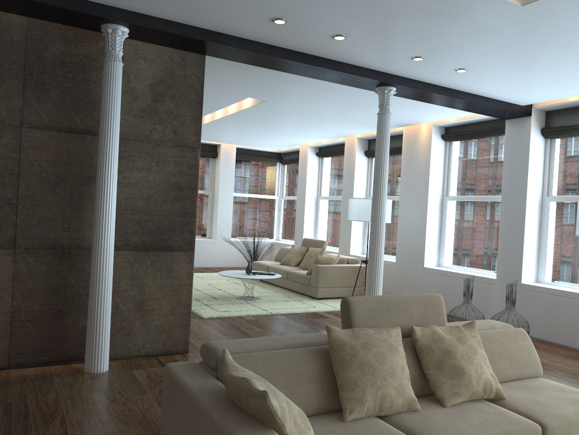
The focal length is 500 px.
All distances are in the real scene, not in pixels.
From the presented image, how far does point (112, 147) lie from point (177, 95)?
2.94 ft

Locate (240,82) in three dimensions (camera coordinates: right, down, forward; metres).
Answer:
(-0.61, -1.66, 6.21)

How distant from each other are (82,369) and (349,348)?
2.68 m

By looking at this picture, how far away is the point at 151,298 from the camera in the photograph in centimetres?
470

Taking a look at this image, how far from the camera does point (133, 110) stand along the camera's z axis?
179 inches

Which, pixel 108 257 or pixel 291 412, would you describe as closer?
pixel 291 412

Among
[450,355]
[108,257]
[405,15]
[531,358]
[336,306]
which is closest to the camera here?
[450,355]

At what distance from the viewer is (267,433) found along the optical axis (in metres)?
1.89

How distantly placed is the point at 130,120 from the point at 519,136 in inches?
200

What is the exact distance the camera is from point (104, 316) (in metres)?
4.20

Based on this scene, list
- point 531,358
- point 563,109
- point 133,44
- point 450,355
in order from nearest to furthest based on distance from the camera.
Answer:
point 450,355 < point 531,358 < point 133,44 < point 563,109

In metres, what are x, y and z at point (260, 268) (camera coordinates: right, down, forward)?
(-0.58, 1.02, 10.13)

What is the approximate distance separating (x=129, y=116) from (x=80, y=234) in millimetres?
1132

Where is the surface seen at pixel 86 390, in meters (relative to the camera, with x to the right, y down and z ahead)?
(-1.54, 1.30, 3.79)

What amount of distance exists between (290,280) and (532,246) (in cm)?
407

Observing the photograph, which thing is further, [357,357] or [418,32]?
[418,32]

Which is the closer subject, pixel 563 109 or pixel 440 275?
pixel 563 109

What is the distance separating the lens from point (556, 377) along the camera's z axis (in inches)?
189

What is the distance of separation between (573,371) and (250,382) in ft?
14.4

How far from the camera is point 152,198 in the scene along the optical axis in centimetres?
467

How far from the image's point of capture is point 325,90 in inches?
250

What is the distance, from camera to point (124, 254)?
4.56 metres

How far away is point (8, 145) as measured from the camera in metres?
4.08
